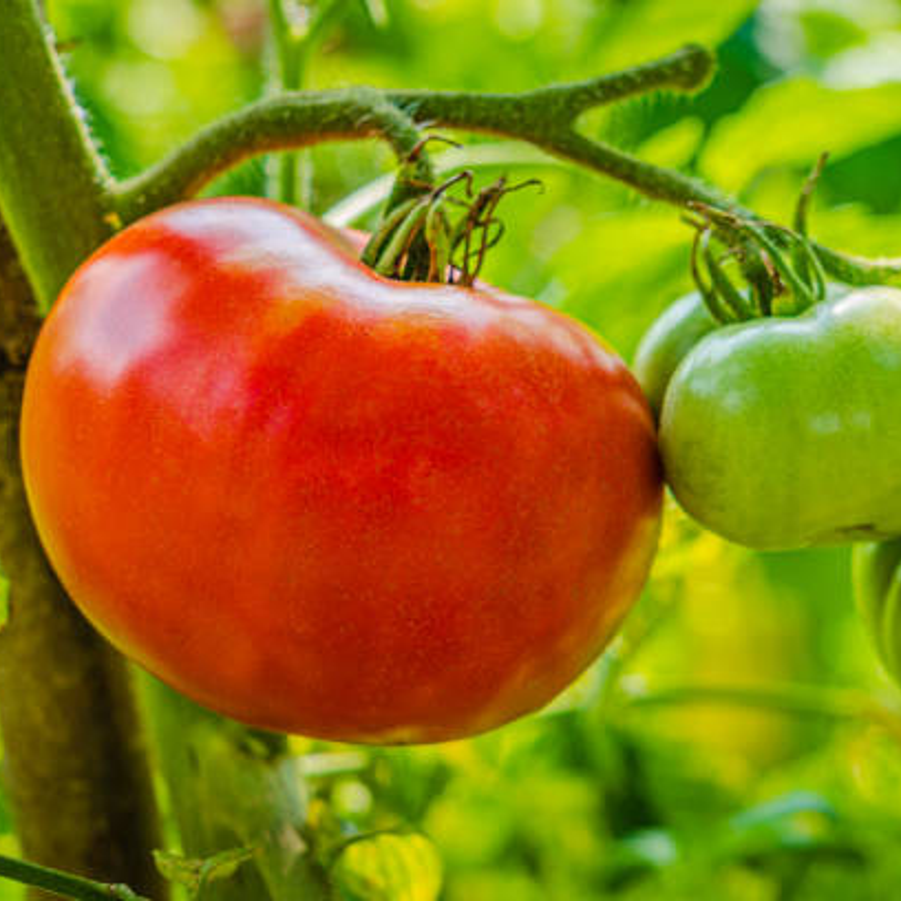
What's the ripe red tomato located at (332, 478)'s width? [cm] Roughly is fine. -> about 9 centimetres
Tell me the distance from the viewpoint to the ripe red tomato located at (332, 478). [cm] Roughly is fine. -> about 32 centimetres
